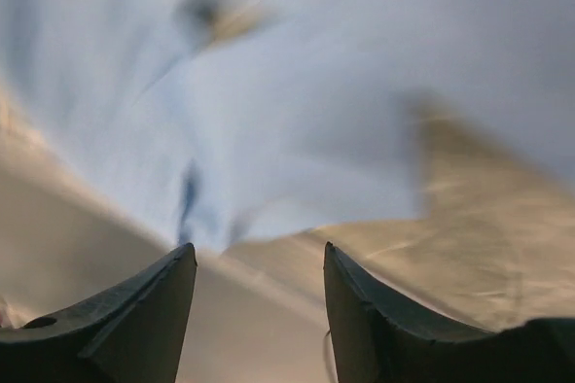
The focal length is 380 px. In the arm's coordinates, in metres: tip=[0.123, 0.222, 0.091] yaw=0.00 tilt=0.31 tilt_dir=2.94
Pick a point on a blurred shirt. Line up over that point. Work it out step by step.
Blurred shirt: pixel (322, 101)
Going straight down, the gripper lands at: (309, 135)
Error right in the image ≈ 0.006 m
Error up in the image ≈ 0.021 m
Image right, in the arm's axes = (cos(yaw), sin(yaw)) = (cos(0.00), sin(0.00)) = (1.000, 0.000)
Image up, in the arm's axes = (-sin(yaw), cos(yaw)) = (0.000, 1.000)
Move = error right × image right + error up × image up = 0.006 × (1.000, 0.000) + 0.021 × (0.000, 1.000) = (0.006, 0.021) m
Goal = tip + move = (0.123, 0.222) + (0.006, 0.021) = (0.129, 0.243) m
Distance to move = √(0.006² + 0.021²) = 0.022 m
Already lined up (within 0.02 m)? 0.022 ≥ 0.02, so no
